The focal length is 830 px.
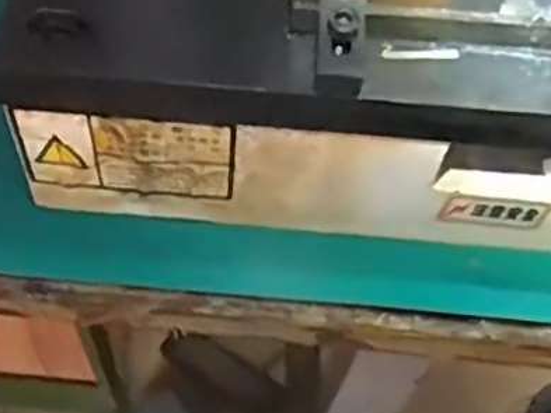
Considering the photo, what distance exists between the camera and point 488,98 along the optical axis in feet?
0.889

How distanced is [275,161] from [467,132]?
0.068 metres

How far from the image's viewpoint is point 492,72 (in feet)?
0.901

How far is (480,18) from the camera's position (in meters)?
0.273

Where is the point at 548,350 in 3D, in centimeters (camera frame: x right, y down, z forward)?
(10.8, 5.7, 33.5)

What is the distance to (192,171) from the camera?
1.015 feet

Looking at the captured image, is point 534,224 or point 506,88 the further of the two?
point 534,224

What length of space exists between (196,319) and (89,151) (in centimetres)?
8.1

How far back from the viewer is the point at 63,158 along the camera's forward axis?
31.0 centimetres

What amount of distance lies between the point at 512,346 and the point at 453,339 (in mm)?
23

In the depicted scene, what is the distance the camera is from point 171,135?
0.292m

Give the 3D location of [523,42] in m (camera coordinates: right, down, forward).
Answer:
(0.080, -0.053, 0.275)

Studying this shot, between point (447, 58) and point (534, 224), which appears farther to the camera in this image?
point (534, 224)

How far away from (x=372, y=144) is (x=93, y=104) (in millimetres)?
97

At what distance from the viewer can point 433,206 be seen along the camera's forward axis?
0.323 meters

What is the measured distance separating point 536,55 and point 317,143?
0.077 meters

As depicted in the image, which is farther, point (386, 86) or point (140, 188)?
point (140, 188)

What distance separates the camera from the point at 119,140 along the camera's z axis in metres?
0.295

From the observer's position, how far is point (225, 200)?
0.328m

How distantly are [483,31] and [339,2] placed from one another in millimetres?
48

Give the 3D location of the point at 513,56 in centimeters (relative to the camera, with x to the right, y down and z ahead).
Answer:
(7.7, -4.9, 27.6)
